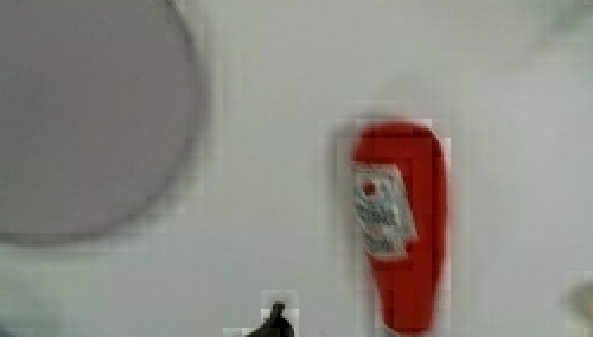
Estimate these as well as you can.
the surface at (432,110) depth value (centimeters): 57
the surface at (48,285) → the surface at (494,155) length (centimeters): 36
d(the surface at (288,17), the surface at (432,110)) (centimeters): 13
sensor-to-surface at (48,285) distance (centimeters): 56
